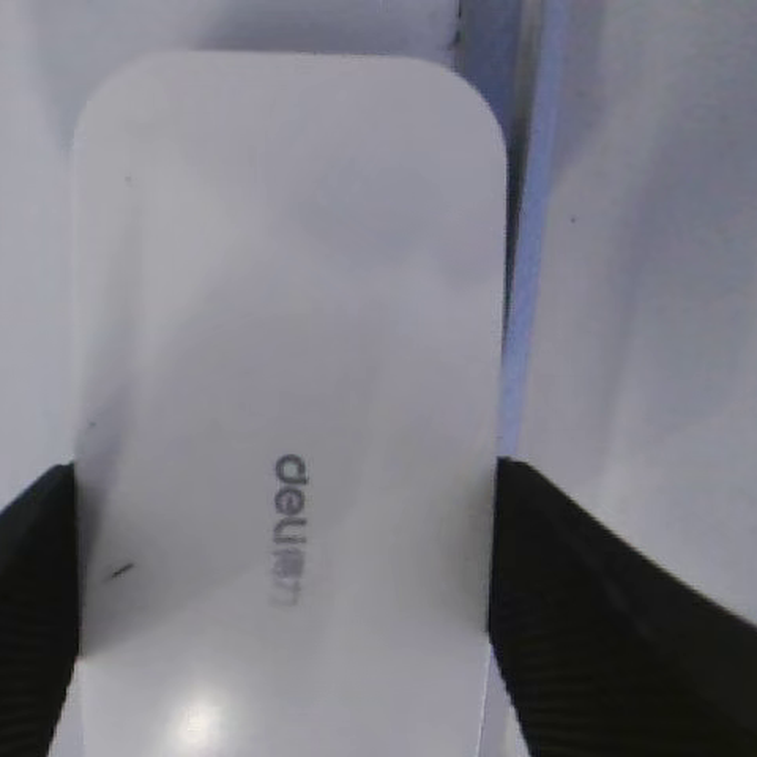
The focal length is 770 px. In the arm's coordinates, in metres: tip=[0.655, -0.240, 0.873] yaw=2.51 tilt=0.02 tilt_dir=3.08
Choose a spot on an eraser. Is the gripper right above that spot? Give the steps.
Eraser: pixel (289, 395)
Where the gripper would land: (284, 512)
Error right in the image ≈ 0.001 m
Error up in the image ≈ 0.023 m
Image right, in the arm's axes = (cos(yaw), sin(yaw)) = (cos(2.51), sin(2.51)) = (-0.807, 0.590)
Image up, in the arm's axes = (-sin(yaw), cos(yaw)) = (-0.590, -0.807)
Move = error right × image right + error up × image up = 0.001 × (-0.807, 0.590) + 0.023 × (-0.590, -0.807) = (-0.014, -0.018) m
New position = tip + move = (0.655, -0.240) + (-0.014, -0.018) = (0.641, -0.258) m
Length of the move = √((-0.014)² + (-0.018)²) = 0.023 m
Lined up (within 0.02 m)? 0.023 ≥ 0.02, so no
